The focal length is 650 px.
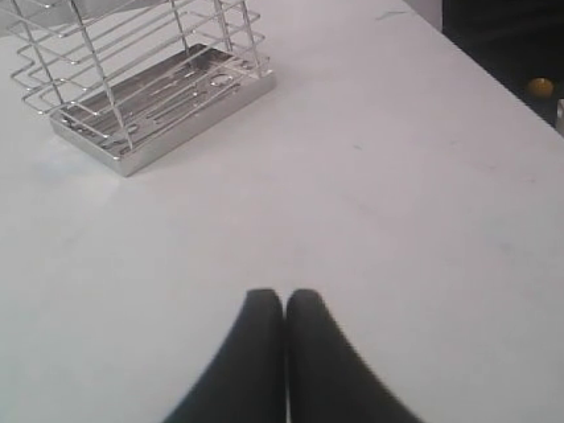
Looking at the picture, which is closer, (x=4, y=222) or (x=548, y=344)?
(x=548, y=344)

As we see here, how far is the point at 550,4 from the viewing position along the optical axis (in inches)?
61.25

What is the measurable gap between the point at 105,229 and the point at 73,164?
8.9 cm

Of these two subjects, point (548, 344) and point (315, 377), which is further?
point (548, 344)

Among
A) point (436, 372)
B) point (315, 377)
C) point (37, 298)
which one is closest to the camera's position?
point (315, 377)

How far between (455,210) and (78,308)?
22.0cm

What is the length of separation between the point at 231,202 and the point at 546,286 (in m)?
0.188

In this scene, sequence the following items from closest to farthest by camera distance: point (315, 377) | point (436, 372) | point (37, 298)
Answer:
point (315, 377), point (436, 372), point (37, 298)

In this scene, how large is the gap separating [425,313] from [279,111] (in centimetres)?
22.7

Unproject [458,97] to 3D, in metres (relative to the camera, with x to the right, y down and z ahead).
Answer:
(0.133, -0.086, 0.490)

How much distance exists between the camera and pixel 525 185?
39.8 centimetres

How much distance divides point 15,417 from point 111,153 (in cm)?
20.4

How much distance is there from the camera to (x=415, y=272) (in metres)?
0.350

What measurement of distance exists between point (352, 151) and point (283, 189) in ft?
0.196

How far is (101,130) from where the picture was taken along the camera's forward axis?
19.52 inches

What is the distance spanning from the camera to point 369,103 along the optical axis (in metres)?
0.495

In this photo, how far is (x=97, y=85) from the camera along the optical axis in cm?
52.1

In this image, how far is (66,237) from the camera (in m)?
0.405

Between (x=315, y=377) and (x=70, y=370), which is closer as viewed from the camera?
(x=315, y=377)

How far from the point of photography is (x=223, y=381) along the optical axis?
88 millimetres

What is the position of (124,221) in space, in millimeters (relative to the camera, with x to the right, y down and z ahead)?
(-99, 6, 411)

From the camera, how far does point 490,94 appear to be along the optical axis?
48.9cm

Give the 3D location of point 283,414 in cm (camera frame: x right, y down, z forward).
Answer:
(0.0, 3.1, 10.3)
